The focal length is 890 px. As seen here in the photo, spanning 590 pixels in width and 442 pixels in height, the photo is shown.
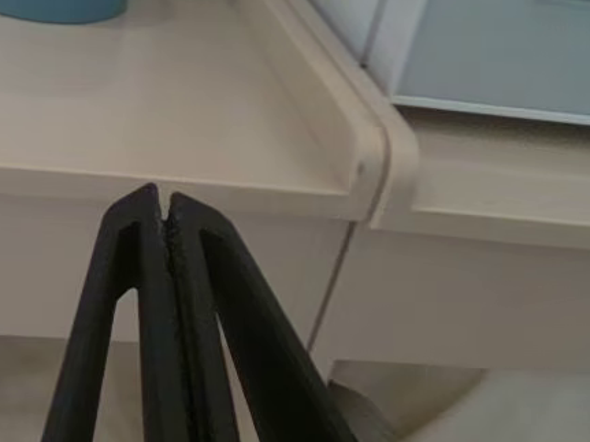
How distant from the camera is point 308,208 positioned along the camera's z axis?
0.440 meters

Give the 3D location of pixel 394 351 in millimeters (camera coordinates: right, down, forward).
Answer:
(52, 72, 519)

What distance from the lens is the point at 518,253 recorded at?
0.492m

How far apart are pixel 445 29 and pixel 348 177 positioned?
0.116 metres

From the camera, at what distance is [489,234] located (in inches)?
18.63

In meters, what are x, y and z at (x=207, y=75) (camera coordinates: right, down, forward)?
(-0.053, -0.085, 0.527)

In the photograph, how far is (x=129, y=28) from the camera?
1.874 feet

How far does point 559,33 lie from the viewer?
525 mm

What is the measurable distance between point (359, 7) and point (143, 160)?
200 millimetres

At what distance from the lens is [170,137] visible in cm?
44.9

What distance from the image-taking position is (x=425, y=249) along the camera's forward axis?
0.476 m

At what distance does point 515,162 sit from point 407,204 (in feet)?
0.340

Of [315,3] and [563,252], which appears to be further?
[315,3]

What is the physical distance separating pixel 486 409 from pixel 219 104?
1.153ft

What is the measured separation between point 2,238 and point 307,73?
0.636 ft

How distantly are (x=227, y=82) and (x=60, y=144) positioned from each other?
136 millimetres

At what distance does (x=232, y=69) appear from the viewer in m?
0.547

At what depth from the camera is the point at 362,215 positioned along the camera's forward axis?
45.0 cm

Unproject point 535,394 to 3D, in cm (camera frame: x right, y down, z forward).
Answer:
(17.4, 13.1, 71.9)

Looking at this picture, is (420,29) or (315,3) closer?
(420,29)
